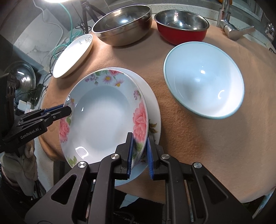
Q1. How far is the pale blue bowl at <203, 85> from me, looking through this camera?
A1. ~131 millimeters.

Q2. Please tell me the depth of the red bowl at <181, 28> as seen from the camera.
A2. ~123 millimeters.

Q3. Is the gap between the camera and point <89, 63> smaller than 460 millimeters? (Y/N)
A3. Y.

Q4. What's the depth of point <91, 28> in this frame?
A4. ~325 millimeters.

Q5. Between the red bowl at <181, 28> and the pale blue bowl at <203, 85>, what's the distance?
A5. ~98 millimeters.

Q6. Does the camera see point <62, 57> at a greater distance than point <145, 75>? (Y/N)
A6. Y.

